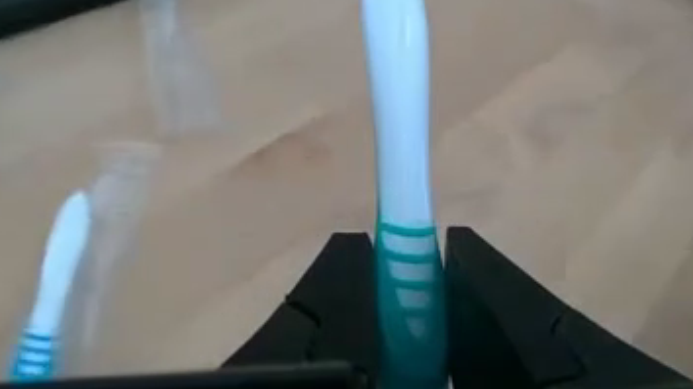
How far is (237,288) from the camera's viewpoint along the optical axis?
26.6 cm

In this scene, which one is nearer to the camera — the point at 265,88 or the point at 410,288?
the point at 410,288

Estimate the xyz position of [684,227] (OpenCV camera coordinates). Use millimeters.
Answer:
(207, 20, 387)

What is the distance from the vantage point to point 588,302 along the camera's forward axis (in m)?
0.327

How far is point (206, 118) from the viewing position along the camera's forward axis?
0.308 m

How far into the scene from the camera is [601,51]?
18.73 inches

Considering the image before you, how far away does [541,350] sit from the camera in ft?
0.216

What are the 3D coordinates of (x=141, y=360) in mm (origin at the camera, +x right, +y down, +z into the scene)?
(-75, 60, 237)

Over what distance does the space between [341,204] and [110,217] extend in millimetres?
106

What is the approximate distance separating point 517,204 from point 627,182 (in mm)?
94

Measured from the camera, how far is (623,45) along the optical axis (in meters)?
0.492

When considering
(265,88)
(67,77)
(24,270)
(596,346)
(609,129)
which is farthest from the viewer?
(609,129)

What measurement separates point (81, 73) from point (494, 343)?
0.914 feet

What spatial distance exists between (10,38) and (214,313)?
0.549 ft

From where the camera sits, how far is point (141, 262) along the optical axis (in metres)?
0.257

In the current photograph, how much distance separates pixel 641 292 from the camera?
0.343 m

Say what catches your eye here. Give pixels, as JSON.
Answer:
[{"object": "toothbrush", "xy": [394, 124]}]

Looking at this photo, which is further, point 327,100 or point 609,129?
point 609,129
